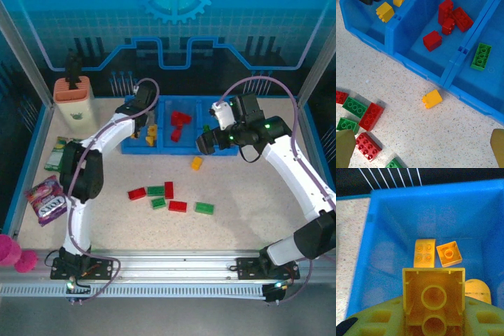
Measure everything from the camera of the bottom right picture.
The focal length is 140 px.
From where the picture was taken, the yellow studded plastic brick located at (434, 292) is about 9.0 centimeters away.
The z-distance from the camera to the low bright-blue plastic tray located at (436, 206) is 16.3 centimeters.
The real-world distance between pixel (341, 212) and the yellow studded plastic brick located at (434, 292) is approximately 31.6 centimeters.
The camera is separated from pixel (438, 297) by 8.8 centimeters.
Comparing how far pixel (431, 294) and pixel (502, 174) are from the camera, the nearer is pixel (431, 294).
